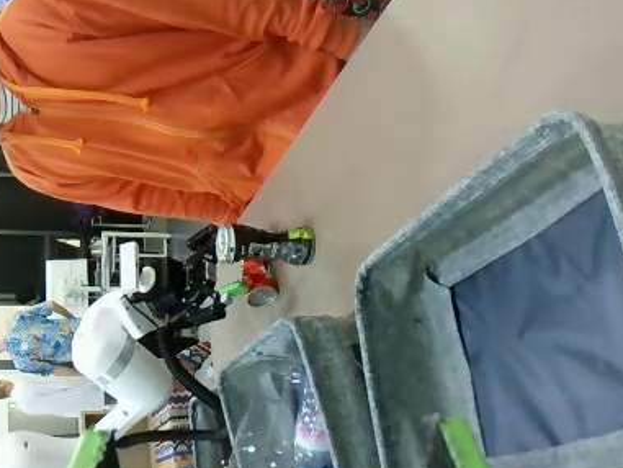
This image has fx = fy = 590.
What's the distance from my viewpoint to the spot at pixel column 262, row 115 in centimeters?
It's about 104.3 cm away.
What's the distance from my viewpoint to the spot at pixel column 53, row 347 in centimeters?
It's about 384.2 cm away.
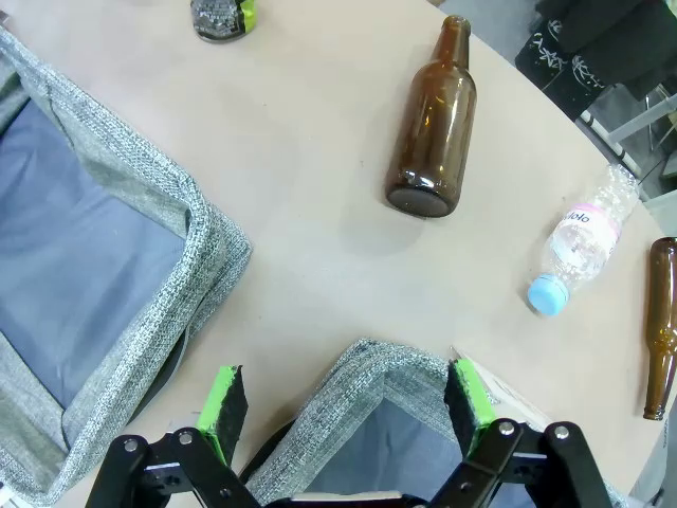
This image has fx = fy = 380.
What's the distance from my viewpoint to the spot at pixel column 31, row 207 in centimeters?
It's about 23.2 cm away.
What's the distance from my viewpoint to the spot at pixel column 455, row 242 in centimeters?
It's about 28.7 cm away.
